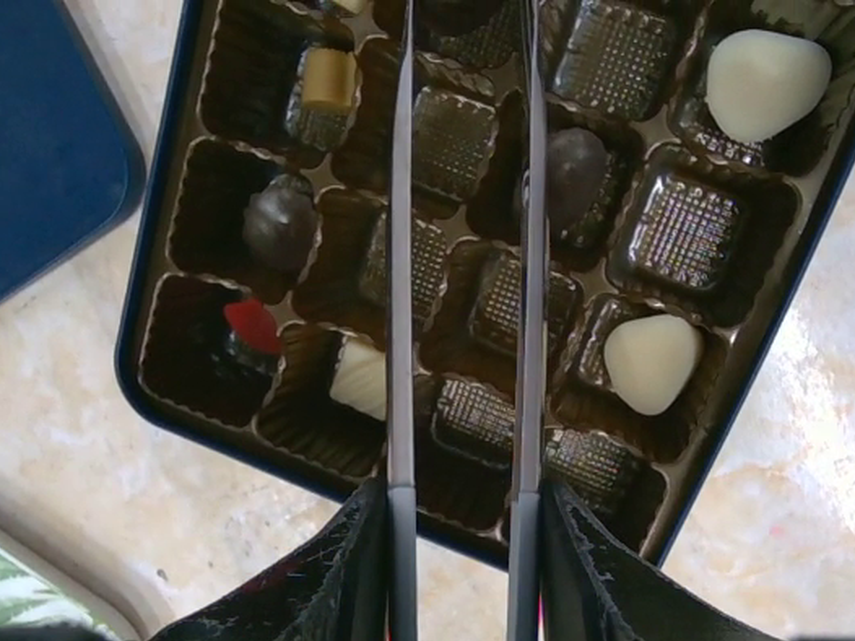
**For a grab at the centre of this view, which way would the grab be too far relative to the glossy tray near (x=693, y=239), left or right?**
Left.

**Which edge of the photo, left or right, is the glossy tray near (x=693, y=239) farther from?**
Left.

